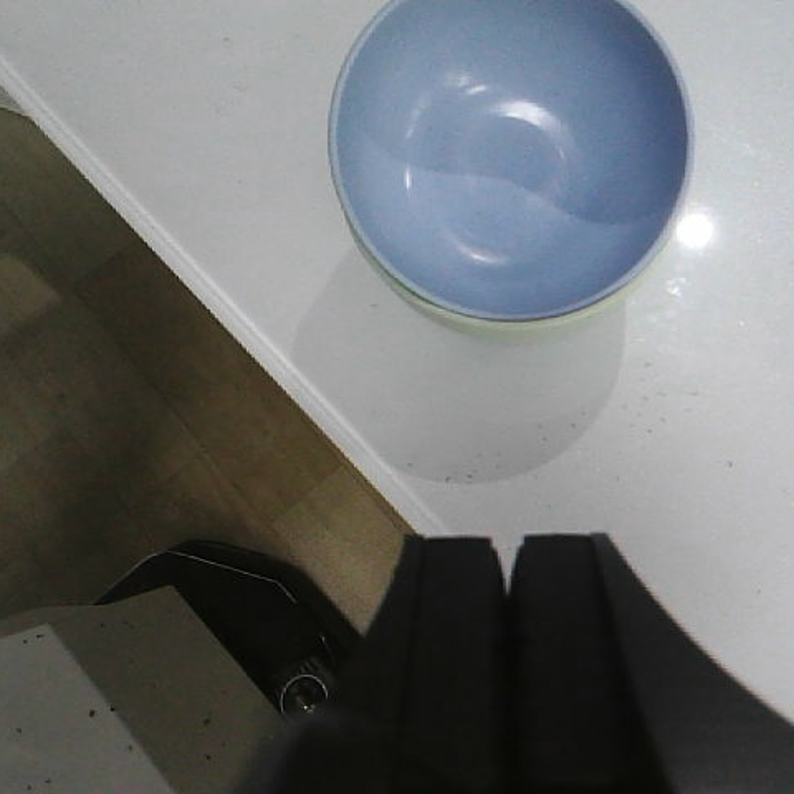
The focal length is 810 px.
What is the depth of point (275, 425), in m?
1.094
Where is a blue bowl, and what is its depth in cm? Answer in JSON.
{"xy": [510, 133], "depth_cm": 35.7}
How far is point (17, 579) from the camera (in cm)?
102.2
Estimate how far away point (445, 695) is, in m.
0.080
